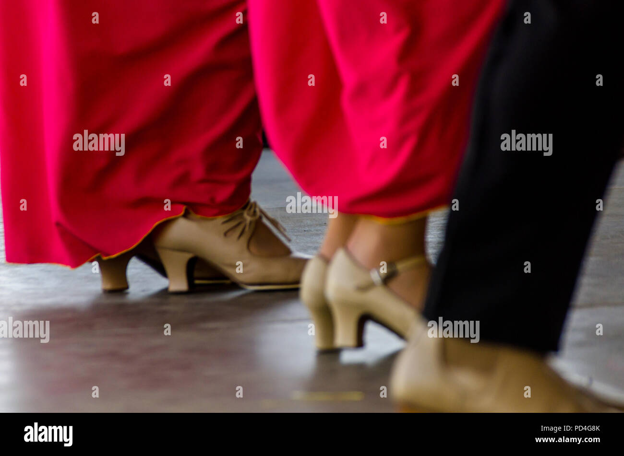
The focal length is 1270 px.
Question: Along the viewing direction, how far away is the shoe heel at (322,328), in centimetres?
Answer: approximately 158.6 cm

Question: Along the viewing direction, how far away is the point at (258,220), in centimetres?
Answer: approximately 194.2 cm

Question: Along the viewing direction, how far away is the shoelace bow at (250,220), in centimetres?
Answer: approximately 192.6 cm

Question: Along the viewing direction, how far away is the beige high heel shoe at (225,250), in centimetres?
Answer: approximately 189.9 cm

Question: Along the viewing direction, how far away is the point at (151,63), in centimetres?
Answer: approximately 190.6 cm

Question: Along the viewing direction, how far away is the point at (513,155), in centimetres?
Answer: approximately 121.0 cm

